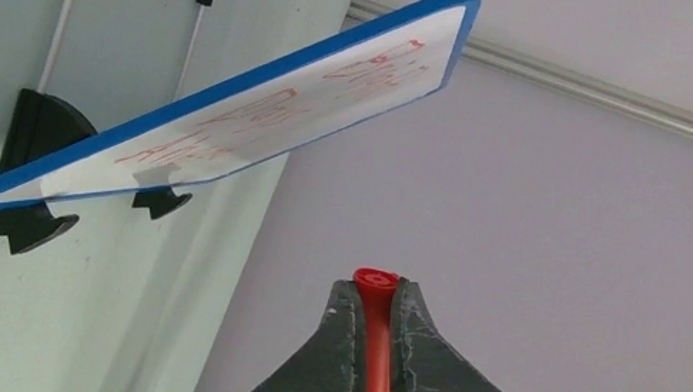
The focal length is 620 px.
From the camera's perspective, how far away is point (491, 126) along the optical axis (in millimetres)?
944

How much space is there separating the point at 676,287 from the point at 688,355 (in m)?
0.099

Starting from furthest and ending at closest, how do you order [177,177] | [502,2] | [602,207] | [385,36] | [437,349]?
[602,207]
[502,2]
[177,177]
[385,36]
[437,349]

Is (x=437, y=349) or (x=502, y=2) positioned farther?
(x=502, y=2)

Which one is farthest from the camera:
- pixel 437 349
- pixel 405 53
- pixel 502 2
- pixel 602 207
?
pixel 602 207

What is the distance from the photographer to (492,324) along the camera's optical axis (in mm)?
865

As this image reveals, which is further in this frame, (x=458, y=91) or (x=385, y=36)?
(x=458, y=91)

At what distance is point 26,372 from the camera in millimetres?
374

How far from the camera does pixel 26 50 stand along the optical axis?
0.278 metres

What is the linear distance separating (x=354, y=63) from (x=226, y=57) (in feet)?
0.971

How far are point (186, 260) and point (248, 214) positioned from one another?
7.25 inches

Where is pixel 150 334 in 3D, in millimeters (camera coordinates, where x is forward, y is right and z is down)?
(574, -180, 128)

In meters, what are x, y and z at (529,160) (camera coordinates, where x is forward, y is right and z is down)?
(0.928, 0.282, -0.055)

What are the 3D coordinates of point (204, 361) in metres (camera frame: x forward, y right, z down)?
(0.812, -0.185, 0.217)

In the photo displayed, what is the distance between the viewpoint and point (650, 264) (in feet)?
2.874

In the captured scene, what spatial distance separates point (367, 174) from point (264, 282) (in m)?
0.220

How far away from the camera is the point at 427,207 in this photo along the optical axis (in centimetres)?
91.3

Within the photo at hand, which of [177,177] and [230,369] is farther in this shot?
[230,369]

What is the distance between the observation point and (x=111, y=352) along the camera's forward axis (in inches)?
19.52

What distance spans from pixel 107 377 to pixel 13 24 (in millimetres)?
328

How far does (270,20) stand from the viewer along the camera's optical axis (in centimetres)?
59.8

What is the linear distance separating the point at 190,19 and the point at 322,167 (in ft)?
1.695

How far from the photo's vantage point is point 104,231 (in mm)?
412
